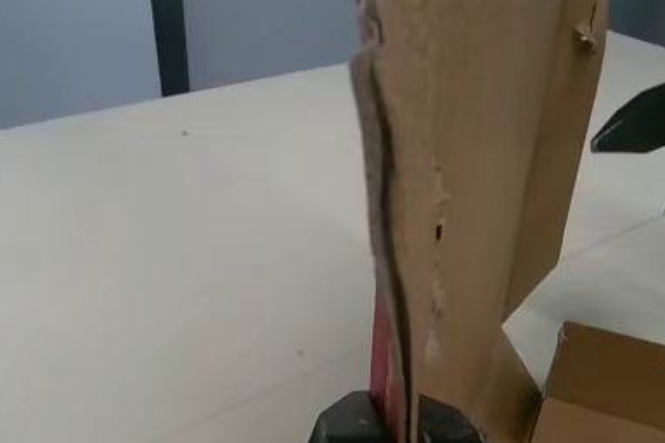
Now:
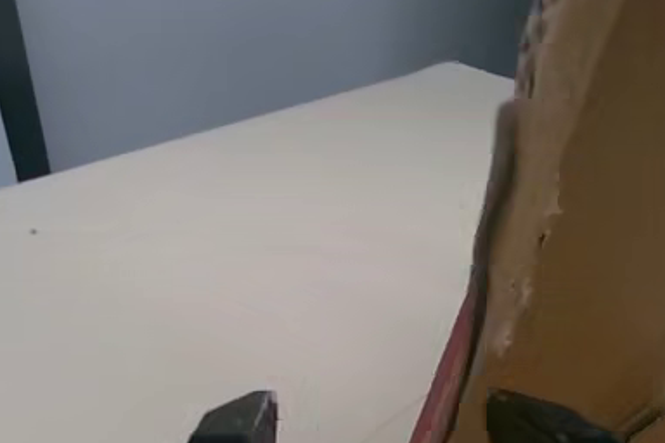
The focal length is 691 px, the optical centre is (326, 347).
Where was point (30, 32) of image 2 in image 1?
out of view
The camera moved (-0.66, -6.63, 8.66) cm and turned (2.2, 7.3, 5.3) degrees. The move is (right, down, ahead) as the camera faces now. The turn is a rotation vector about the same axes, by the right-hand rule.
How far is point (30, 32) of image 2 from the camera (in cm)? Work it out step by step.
In image 1: out of view, so can't triangulate
Estimated depth ~ 68.6 cm
